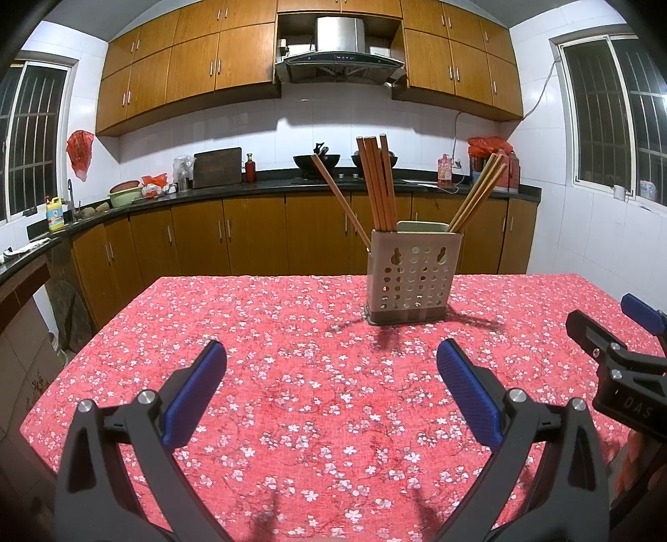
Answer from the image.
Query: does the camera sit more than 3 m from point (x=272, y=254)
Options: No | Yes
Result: No
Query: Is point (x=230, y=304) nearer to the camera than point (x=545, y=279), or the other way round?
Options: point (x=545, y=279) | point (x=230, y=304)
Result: point (x=230, y=304)
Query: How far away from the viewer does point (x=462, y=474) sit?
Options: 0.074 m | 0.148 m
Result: 0.148 m
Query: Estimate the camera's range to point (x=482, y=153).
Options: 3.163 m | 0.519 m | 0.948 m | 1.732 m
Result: 1.732 m
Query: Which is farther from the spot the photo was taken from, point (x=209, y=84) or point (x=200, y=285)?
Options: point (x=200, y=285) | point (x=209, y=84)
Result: point (x=209, y=84)
